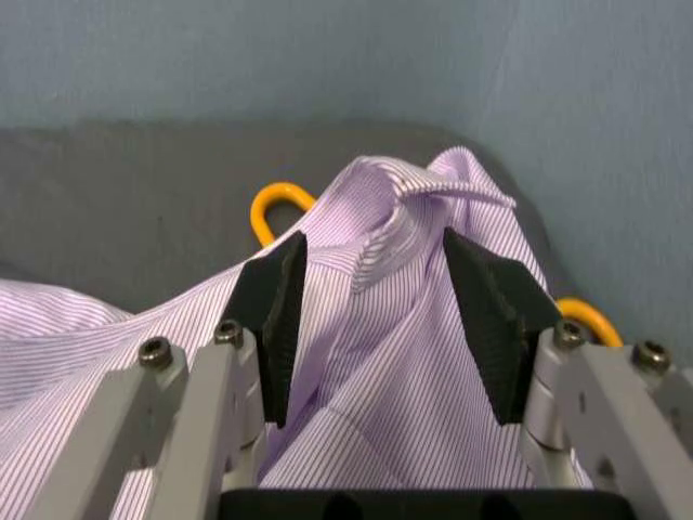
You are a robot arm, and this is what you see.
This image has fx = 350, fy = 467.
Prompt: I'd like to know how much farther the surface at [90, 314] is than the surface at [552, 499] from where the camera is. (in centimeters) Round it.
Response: Looks like 18 cm.

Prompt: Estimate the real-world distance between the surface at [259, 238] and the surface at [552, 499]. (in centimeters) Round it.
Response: 27 cm or so.

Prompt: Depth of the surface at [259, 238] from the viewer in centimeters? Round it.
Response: Somewhere near 30 cm.

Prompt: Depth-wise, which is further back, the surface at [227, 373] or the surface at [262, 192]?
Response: The surface at [262, 192] is further away.

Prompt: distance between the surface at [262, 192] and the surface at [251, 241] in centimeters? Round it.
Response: Estimated: 4 cm.

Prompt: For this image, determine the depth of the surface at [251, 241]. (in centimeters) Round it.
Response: Looks like 31 cm.

